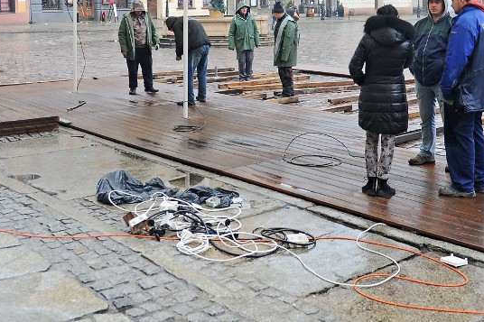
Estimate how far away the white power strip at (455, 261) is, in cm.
491.8
